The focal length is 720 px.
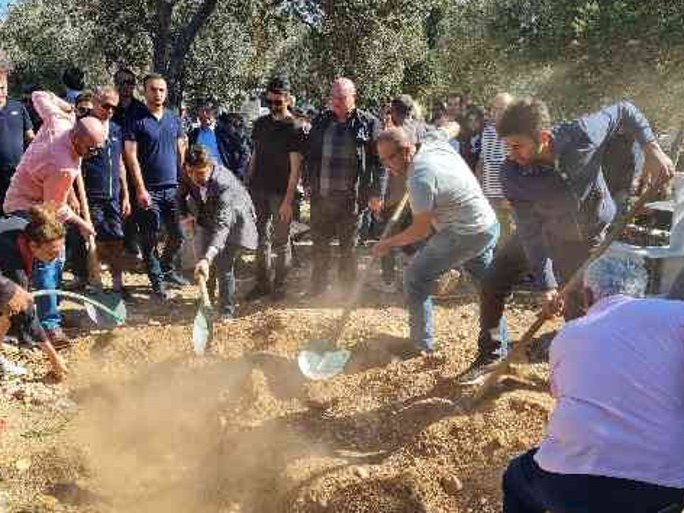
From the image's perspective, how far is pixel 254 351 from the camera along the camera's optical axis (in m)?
5.00

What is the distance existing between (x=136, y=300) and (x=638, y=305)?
5211 mm

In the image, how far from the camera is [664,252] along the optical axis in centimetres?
658

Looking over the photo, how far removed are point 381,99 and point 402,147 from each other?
15.5 m

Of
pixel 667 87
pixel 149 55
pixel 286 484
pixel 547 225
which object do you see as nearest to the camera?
pixel 286 484

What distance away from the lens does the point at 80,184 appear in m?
5.46

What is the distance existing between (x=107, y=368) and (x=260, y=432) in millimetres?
1481

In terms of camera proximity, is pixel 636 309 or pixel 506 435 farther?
pixel 506 435

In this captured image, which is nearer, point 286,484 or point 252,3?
point 286,484

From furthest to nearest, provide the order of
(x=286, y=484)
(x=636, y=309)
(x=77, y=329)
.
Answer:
(x=77, y=329) → (x=286, y=484) → (x=636, y=309)

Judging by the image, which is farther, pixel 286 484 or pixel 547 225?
pixel 547 225

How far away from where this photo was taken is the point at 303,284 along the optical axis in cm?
719

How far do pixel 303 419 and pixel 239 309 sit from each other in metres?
2.32

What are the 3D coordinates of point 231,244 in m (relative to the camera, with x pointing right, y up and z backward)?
(-0.85, 0.09, -5.50)

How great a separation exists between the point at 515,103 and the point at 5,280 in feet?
8.52

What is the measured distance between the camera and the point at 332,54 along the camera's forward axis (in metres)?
13.3

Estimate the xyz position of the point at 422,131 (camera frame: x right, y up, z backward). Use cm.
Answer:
(72, 113, -647)

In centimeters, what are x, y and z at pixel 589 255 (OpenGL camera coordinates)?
(146, 0, -426)

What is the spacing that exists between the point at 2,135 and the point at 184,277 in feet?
7.55

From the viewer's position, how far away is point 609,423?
206 centimetres

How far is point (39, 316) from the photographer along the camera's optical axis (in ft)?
16.9

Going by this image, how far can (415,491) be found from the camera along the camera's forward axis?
130 inches

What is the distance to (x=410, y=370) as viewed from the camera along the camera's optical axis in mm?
4561
